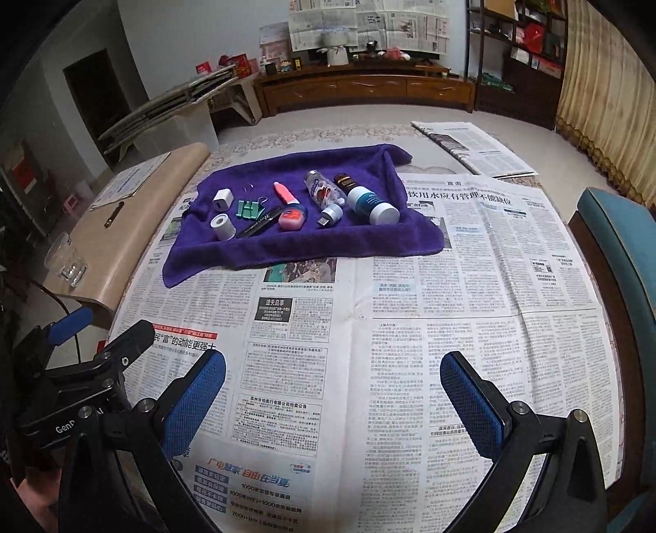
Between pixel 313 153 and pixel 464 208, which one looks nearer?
pixel 464 208

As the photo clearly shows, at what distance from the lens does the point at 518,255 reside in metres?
0.276

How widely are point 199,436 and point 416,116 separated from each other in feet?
6.770

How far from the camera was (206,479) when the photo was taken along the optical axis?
0.574ft

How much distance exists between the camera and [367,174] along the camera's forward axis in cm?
39.8

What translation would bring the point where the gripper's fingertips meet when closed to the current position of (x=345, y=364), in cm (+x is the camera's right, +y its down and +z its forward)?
(1.1, 4.6, 10.7)

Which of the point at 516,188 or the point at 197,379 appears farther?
the point at 516,188

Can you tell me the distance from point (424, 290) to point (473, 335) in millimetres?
76

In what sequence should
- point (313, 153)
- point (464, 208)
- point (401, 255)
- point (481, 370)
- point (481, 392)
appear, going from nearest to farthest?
point (481, 392)
point (481, 370)
point (401, 255)
point (464, 208)
point (313, 153)

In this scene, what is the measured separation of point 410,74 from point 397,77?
129 mm

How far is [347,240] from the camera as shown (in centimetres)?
29.2

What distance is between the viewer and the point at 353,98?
167.5 cm

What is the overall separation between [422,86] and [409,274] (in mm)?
2075

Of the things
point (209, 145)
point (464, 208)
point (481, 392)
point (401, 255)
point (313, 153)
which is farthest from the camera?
point (209, 145)

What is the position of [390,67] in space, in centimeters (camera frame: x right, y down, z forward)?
(44.7, -165.4, 141.1)

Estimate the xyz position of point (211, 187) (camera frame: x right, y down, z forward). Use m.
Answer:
(-0.224, -0.170, 0.405)

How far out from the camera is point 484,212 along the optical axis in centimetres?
32.2

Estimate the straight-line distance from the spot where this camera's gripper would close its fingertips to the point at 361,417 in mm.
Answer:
120

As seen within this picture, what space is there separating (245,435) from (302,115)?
6.948 feet

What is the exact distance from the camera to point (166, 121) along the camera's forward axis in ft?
3.331

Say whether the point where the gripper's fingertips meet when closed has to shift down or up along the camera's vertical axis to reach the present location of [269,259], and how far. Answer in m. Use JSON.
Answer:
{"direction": "up", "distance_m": 0.062}

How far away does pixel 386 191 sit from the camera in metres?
0.363

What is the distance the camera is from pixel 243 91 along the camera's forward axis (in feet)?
4.994

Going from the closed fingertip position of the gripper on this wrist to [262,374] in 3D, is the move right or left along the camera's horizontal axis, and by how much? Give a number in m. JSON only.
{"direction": "left", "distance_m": 0.073}

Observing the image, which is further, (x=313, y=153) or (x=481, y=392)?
(x=313, y=153)

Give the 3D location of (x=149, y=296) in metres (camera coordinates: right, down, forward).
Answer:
(-0.284, 0.026, 0.315)

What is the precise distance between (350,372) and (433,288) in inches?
5.21
